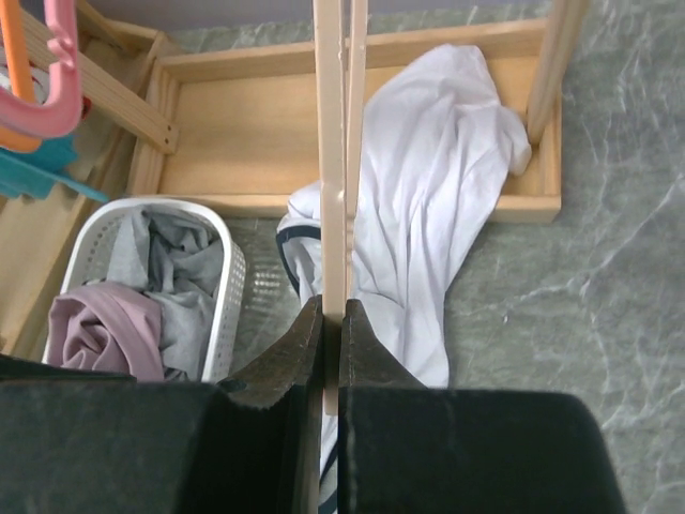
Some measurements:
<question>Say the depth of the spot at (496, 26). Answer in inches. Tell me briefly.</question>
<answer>Maybe 20.0 in.</answer>
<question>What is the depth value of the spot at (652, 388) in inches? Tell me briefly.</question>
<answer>17.0 in, roughly.</answer>
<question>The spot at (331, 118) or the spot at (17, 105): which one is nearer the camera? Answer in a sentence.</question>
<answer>Pretty sure it's the spot at (331, 118).</answer>
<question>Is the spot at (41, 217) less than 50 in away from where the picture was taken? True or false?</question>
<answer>true</answer>
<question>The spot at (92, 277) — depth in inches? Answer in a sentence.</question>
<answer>I'd estimate 22.7 in.</answer>
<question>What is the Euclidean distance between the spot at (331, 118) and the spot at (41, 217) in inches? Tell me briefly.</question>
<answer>Somewhere around 30.8 in.</answer>
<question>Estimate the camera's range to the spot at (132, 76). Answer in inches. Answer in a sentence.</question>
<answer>The camera is 27.5 in from the spot at (132, 76).</answer>
